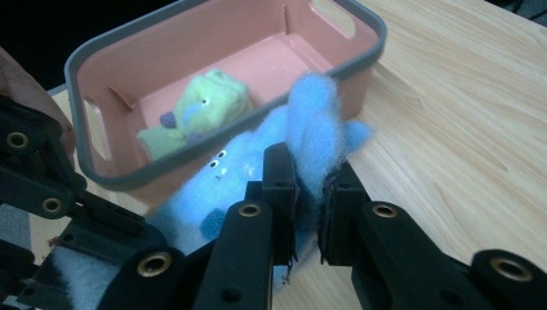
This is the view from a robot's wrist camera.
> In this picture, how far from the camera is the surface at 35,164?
about 9.3 cm
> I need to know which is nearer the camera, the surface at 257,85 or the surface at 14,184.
the surface at 14,184
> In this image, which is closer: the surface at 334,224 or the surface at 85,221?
the surface at 334,224
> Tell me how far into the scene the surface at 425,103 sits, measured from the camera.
about 29.2 cm
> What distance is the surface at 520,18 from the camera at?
about 33.4 cm
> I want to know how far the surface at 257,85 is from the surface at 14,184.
about 27.0 cm
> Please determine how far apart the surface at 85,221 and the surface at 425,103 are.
about 30.6 cm
